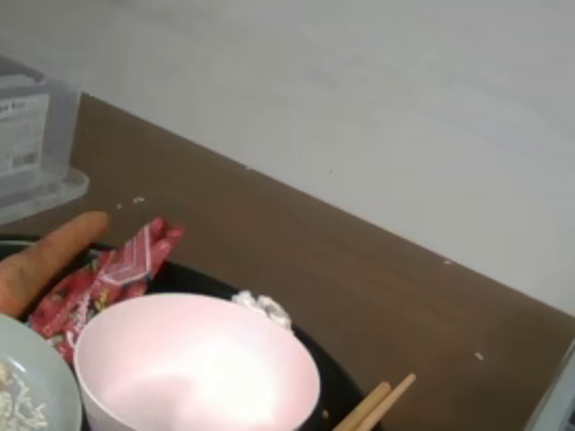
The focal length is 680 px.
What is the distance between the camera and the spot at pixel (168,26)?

About 77.1 cm.

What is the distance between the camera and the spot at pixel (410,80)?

About 64.4 cm.

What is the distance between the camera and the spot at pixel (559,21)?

About 57.1 cm.

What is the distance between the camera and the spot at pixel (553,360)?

About 52.9 cm.

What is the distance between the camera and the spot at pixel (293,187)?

About 73.4 cm.

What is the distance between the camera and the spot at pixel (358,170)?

About 69.1 cm.

